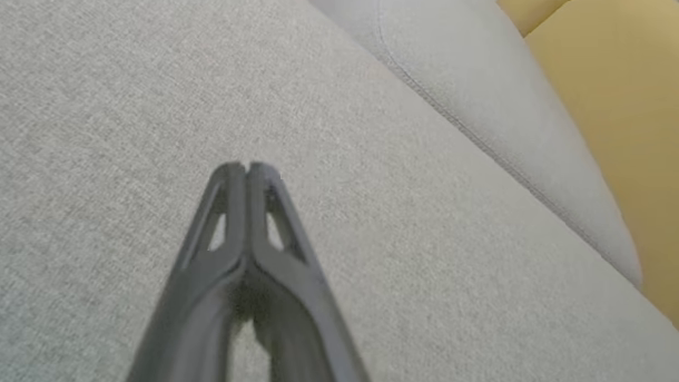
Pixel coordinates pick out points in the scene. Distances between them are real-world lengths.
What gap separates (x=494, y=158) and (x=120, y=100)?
22.72 inches

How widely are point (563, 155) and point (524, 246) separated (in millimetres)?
480

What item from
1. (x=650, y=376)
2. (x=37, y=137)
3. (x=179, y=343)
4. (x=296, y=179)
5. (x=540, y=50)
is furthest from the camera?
(x=540, y=50)

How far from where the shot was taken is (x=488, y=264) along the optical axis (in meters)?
0.338

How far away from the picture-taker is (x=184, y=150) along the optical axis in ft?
0.696

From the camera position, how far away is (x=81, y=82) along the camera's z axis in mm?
193

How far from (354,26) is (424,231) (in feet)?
1.620

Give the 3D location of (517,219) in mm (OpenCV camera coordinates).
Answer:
(127, 20, 426)

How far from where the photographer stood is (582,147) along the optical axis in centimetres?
99.8

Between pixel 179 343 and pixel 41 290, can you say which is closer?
pixel 179 343

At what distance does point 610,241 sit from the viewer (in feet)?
2.646

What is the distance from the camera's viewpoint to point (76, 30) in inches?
8.18

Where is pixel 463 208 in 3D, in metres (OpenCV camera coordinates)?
(0.077, 0.010, 0.365)

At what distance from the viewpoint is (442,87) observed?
0.682 metres

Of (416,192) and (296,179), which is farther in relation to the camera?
(416,192)

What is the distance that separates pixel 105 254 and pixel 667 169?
104.4 centimetres

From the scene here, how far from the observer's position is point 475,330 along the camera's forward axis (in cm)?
28.8

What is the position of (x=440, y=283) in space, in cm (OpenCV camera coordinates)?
(4.9, 4.5, 28.8)

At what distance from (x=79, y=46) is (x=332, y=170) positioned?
13.5 centimetres

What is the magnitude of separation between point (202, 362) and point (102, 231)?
0.394 ft

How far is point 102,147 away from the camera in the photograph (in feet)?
0.606

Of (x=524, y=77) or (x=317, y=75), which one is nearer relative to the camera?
(x=317, y=75)

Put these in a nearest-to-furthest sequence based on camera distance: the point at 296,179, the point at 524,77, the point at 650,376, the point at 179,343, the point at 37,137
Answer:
1. the point at 179,343
2. the point at 37,137
3. the point at 296,179
4. the point at 650,376
5. the point at 524,77
